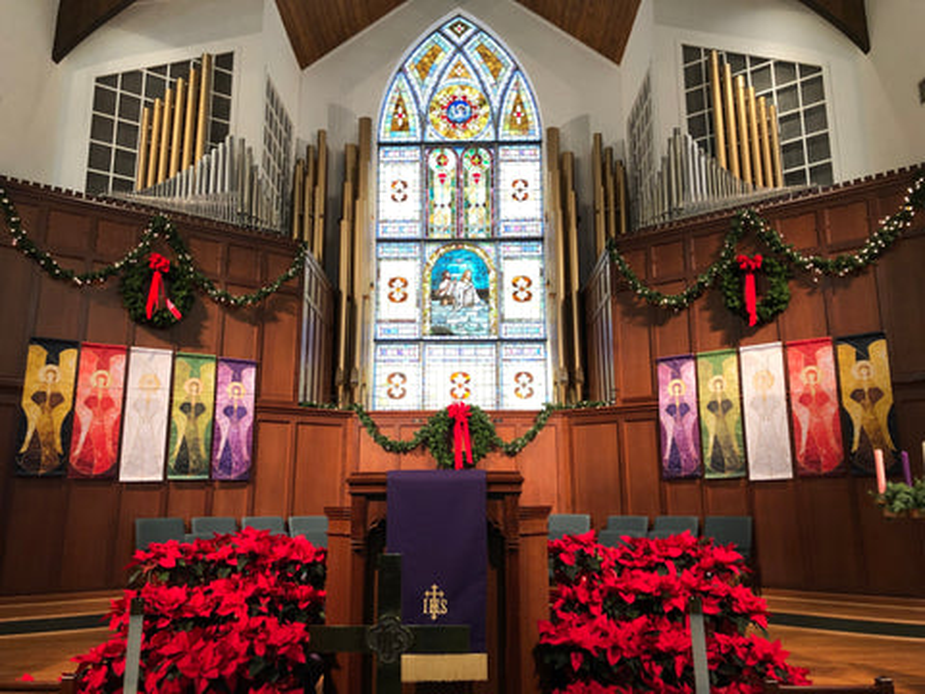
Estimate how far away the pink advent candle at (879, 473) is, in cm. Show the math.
Opposite edges: (877, 448), (882, 494)
Physical span ≈ 23.6 cm
Span in the image = √((882 − 877)² + (494 − 448)²) = 46 px
Focal length ≈ 730 px
Depth = focal length × physical span ÷ span in the image = 730 × 23.6 ÷ 46 = 374.5 cm
